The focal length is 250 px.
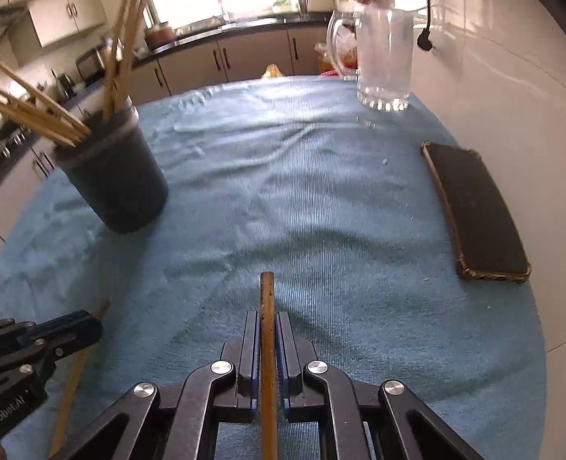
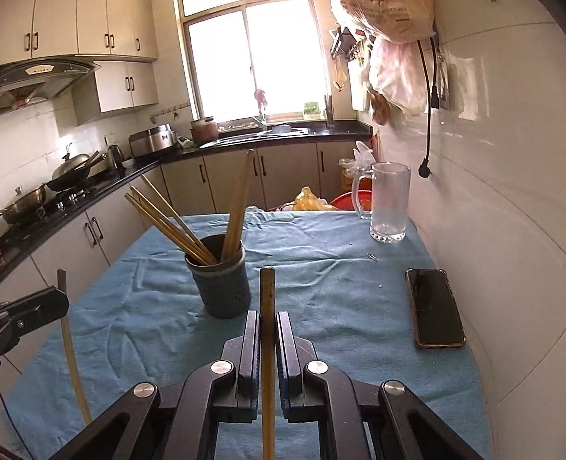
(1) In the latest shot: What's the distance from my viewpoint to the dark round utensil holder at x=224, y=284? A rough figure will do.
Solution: About 31 cm
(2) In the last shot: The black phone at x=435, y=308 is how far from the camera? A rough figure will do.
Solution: About 30 cm
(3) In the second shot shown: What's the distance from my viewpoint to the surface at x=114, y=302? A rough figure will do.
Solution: About 38 cm
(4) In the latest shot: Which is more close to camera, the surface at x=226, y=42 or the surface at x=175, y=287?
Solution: The surface at x=175, y=287
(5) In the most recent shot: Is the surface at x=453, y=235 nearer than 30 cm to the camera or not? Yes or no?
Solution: No
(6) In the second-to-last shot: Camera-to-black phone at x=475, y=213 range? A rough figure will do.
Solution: About 16 cm
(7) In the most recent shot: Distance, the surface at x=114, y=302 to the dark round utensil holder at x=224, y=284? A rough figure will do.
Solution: About 26 cm
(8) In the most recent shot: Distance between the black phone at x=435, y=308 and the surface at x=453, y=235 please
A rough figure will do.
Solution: About 30 cm
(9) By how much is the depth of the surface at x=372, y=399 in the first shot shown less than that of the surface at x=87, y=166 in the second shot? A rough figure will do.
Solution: 102 cm
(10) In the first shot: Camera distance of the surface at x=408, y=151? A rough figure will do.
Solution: About 23 cm
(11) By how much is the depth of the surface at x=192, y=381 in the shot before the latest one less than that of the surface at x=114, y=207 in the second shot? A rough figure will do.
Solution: 110 cm
